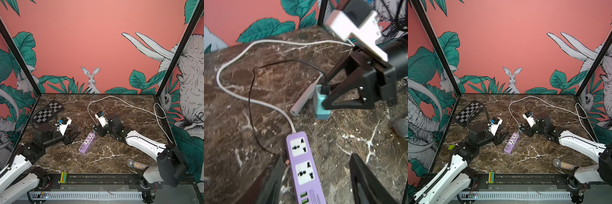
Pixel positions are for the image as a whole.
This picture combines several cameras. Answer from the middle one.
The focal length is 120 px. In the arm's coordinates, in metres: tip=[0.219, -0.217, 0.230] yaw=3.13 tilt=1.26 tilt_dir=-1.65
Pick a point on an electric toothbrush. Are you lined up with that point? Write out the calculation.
Electric toothbrush: pixel (304, 100)
Going straight down, the gripper lands at: (294, 195)
Error right in the image ≈ 0.005 m
Error up in the image ≈ 0.215 m
Image right, in the arm's axes = (cos(yaw), sin(yaw)) = (cos(3.13), sin(3.13)) = (-1.000, 0.012)
Image up, in the arm's axes = (-sin(yaw), cos(yaw)) = (-0.012, -1.000)
Move = error right * image right + error up * image up = 0.005 * (-1.000, 0.012) + 0.215 * (-0.012, -1.000) = (-0.008, -0.215) m
Goal = tip + move = (0.219, -0.217) + (-0.008, -0.215) = (0.211, -0.432) m
Distance to move = sqrt((-0.008)^2 + (-0.215)^2) = 0.215 m
Lined up (within 0.02 m)? 0.215 >= 0.02, so no
